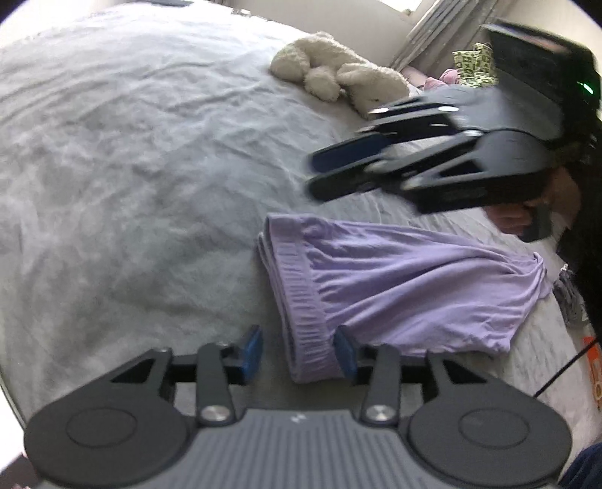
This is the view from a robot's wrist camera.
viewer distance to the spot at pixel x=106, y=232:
15.6 cm.
